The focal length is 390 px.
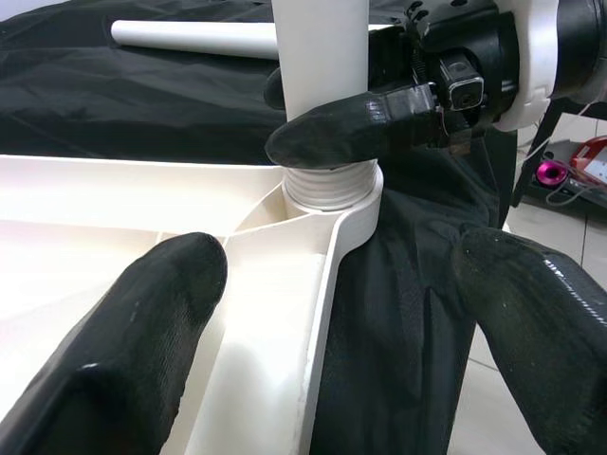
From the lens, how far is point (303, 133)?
16.6cm

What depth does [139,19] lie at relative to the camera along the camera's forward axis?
0.443 m

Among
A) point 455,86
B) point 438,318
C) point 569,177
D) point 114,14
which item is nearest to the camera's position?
point 455,86

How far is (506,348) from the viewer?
0.077 meters

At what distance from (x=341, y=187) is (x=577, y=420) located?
13.8 cm

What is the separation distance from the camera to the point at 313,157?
170mm

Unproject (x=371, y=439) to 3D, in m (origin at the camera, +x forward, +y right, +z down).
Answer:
(0.152, 0.027, 0.086)

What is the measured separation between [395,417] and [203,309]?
4.33 inches

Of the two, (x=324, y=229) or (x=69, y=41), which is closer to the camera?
(x=324, y=229)

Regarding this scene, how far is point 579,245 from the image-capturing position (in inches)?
37.78

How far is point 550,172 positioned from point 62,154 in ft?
3.719

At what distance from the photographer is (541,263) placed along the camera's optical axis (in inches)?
2.73

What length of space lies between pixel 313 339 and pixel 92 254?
5.49 inches

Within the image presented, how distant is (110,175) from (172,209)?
0.044m

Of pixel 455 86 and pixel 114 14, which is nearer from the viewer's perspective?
pixel 455 86

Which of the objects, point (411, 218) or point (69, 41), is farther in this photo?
point (69, 41)

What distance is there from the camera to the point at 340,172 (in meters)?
0.181

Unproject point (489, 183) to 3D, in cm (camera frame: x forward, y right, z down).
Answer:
(24.3, 11.9, -2.7)

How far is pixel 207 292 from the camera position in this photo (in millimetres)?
91

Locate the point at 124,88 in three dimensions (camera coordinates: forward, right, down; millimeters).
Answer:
(332, -155, -119)

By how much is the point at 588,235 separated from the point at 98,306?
3.927 feet

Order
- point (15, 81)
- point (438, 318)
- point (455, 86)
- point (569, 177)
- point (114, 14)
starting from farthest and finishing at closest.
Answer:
point (569, 177) → point (114, 14) → point (15, 81) → point (438, 318) → point (455, 86)

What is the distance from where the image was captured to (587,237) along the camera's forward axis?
0.975 meters
